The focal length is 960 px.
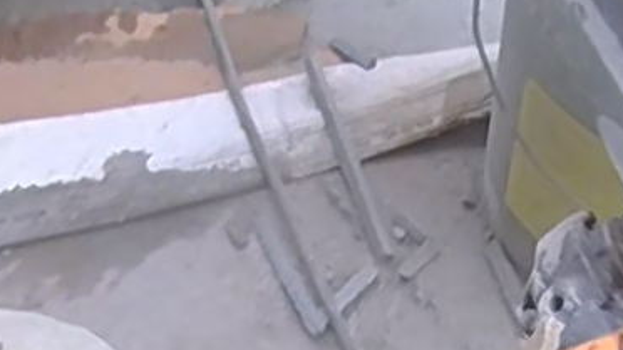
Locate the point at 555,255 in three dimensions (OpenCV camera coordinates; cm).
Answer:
(9.1, 3.0, 35.2)

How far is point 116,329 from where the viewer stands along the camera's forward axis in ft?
2.439

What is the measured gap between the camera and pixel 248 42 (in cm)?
92.1

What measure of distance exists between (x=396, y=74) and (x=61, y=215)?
1.027 ft

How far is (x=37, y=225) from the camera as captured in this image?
78.6cm

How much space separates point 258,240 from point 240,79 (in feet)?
0.568

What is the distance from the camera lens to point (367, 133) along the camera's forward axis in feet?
2.759

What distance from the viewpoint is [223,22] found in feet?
3.079

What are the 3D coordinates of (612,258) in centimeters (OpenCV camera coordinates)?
(10.8, 3.0, 33.7)

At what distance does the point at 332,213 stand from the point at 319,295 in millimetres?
80

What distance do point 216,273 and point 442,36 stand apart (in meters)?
0.342

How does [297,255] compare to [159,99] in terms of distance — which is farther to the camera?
[159,99]

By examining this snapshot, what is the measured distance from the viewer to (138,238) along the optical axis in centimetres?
78.7

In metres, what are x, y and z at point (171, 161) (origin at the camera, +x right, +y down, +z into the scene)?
(-0.117, -0.011, 0.825)

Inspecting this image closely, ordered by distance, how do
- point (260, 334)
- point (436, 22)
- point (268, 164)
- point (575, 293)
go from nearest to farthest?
1. point (575, 293)
2. point (260, 334)
3. point (268, 164)
4. point (436, 22)

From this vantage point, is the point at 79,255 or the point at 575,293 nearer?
the point at 575,293

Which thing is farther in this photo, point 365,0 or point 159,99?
point 365,0

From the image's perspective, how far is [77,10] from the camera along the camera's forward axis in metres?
0.940

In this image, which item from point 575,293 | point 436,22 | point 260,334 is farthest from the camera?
point 436,22

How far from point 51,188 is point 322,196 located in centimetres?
21.9

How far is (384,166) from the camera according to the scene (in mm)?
829

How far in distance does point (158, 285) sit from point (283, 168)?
145 mm

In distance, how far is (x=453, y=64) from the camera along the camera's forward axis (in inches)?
34.43
